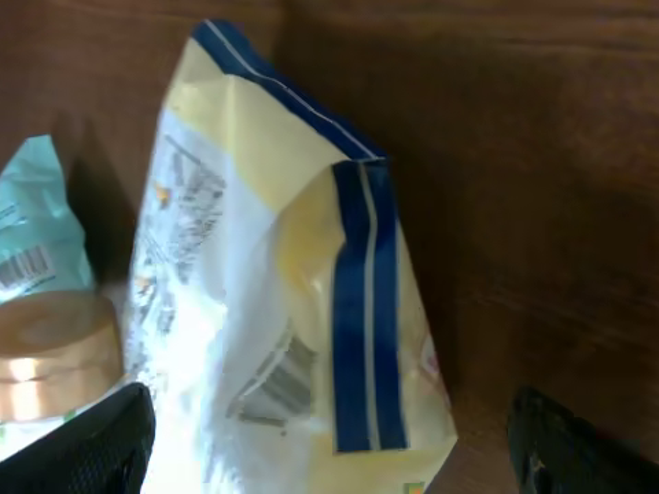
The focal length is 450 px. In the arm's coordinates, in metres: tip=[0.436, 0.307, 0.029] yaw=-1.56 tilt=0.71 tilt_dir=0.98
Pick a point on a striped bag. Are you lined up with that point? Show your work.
Striped bag: at (293, 276)
Where the gripper would land, going straight down: (407, 362)
Offset right in the picture ≈ -0.006 m
Offset up in the picture ≈ 0.028 m
Picture right, in the arm's axes = (cos(yaw), sin(yaw)) = (cos(-1.56), sin(-1.56)) = (0.011, -1.000)
Picture up, in the arm's axes = (-sin(yaw), cos(yaw)) = (1.000, 0.011)
Move = offset right × picture right + offset up × picture up = -0.006 × (0.011, -1.000) + 0.028 × (1.000, 0.011) = (0.028, 0.006) m
Goal = tip + move = (0.436, 0.307) + (0.028, 0.006) = (0.464, 0.313) m
Distance to move = √(0.028² + 0.006²) = 0.029 m
Lined up (within 0.02 m)? 0.029 ≥ 0.02, so no
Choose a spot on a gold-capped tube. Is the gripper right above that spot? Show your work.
Gold-capped tube: at (37, 356)
Where the gripper would land, going straight down: (407, 362)
Offset right in the picture ≈ -0.121 m
Offset up in the picture ≈ -0.009 m
Picture right, in the arm's axes = (cos(yaw), sin(yaw)) = (cos(-1.56), sin(-1.56)) = (0.011, -1.000)
Picture up, in the arm's axes = (-sin(yaw), cos(yaw)) = (1.000, 0.011)
Move = offset right × picture right + offset up × picture up = -0.121 × (0.011, -1.000) + (-0.009) × (1.000, 0.011) = (-0.010, 0.121) m
Goal = tip + move = (0.436, 0.307) + (-0.010, 0.121) = (0.426, 0.428) m
Distance to move = √((-0.010)² + 0.121²) = 0.121 m
Lined up (within 0.02 m)? 0.121 ≥ 0.02, so no
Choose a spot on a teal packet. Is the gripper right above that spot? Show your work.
Teal packet: at (10, 254)
Where the gripper would land, going straight down: (407, 362)
Offset right in the picture ≈ -0.173 m
Offset up in the picture ≈ 0.025 m
Picture right, in the arm's axes = (cos(yaw), sin(yaw)) = (cos(-1.56), sin(-1.56)) = (0.011, -1.000)
Picture up, in the arm's axes = (-sin(yaw), cos(yaw)) = (1.000, 0.011)
Move = offset right × picture right + offset up × picture up = -0.173 × (0.011, -1.000) + 0.025 × (1.000, 0.011) = (0.023, 0.173) m
Goal = tip + move = (0.436, 0.307) + (0.023, 0.173) = (0.459, 0.480) m
Distance to move = √(0.023² + 0.173²) = 0.175 m
Lined up (within 0.02 m)? 0.175 ≥ 0.02, so no
